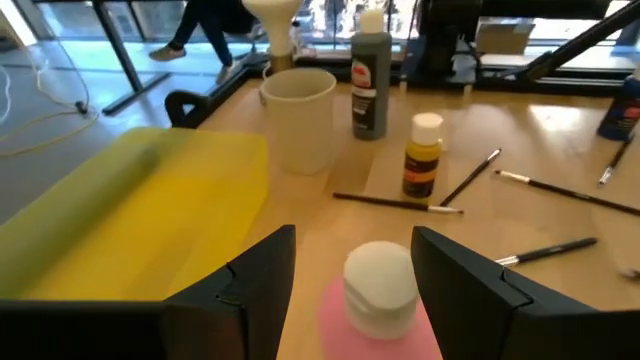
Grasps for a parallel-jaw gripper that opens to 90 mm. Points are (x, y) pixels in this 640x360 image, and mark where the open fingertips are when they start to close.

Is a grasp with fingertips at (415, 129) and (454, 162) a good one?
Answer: Yes

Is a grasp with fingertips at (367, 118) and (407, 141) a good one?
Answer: No

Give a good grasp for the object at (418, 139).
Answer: [[396, 144], [450, 151]]

